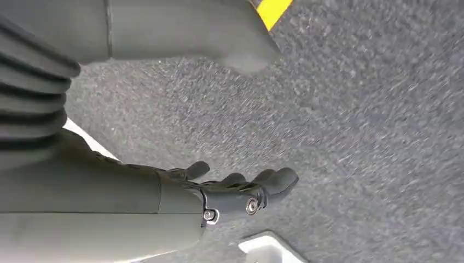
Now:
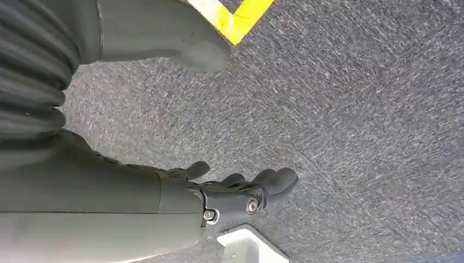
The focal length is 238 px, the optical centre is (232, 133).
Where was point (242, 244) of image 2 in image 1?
[265, 251]
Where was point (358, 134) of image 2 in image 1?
[388, 135]
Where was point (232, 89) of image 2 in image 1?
[252, 92]
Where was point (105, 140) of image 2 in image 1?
[129, 146]
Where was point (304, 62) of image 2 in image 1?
[327, 61]
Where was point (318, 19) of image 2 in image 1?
[342, 14]
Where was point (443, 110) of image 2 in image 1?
out of view
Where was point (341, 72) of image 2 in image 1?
[369, 69]
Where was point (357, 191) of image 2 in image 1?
[389, 197]
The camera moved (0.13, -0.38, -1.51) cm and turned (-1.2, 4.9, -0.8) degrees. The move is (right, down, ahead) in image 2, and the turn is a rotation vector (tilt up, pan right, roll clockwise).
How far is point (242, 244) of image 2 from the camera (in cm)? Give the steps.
Match in image 1: (265, 251)
Lens distortion: small
Without the rotation = (265, 251) rotated by (1.2, -4.9, 0.8) degrees = (243, 244)
Parallax in x = 243 - 242 = 1 px, too small to triangulate
Depth ≈ 100.6 cm
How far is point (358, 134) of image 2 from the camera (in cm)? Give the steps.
Match in image 1: (388, 135)
Lens distortion: small
Without the rotation = (388, 135) rotated by (1.2, -4.9, 0.8) degrees = (360, 132)
Parallax in x = 360 - 358 = 2 px, too small to triangulate
Depth ≈ 63.0 cm
